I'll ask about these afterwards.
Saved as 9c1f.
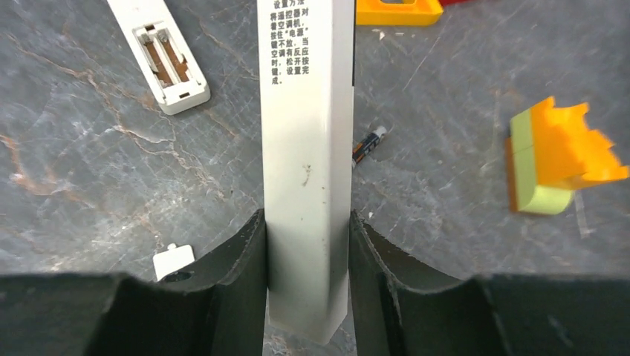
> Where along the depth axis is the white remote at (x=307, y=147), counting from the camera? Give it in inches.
4.4 inches
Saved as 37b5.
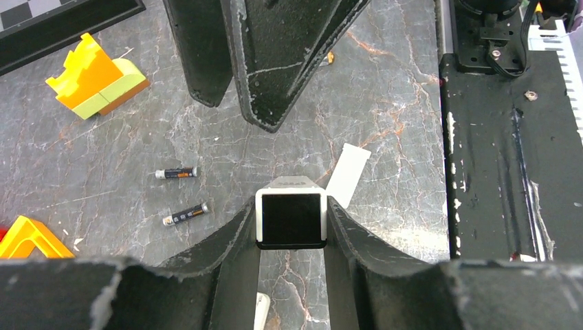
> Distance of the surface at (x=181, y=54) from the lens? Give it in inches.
5.0 inches
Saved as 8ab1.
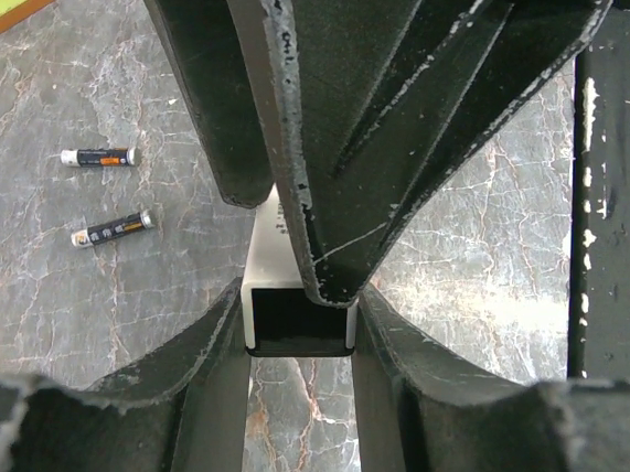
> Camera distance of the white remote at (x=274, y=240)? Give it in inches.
5.2 inches
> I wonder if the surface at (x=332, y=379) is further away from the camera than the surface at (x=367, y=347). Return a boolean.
true
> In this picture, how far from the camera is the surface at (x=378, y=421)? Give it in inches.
3.6 inches
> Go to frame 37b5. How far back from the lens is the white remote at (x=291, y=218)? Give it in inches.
4.7 inches
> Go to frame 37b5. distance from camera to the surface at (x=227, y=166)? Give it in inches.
11.5 inches
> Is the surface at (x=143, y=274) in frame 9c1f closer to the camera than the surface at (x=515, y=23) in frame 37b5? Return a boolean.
true
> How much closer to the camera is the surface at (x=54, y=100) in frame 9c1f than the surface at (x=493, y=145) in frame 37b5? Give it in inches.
2.5 inches
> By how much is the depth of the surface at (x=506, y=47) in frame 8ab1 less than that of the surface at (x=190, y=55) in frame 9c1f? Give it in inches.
5.3 inches
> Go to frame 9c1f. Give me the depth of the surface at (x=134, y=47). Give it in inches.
8.4 inches
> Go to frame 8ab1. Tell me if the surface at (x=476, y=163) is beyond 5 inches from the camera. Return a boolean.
true
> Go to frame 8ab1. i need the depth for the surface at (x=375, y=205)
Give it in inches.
3.8 inches
